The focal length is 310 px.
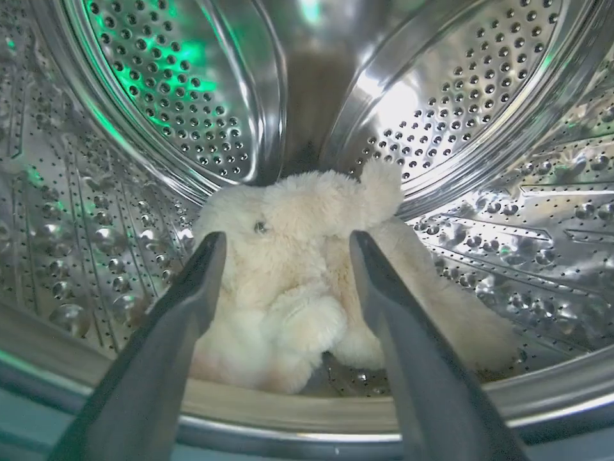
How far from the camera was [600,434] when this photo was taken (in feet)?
0.399

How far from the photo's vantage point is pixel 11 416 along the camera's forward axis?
96 millimetres

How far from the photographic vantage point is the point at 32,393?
104 millimetres

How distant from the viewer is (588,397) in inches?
4.99

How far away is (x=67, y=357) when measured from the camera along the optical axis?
10.9 cm

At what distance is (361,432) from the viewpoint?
5.35 inches

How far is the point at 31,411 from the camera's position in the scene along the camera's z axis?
0.101 metres

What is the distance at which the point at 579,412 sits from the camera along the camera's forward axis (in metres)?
0.127

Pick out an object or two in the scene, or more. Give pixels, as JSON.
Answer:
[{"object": "plush toy", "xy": [297, 282]}]
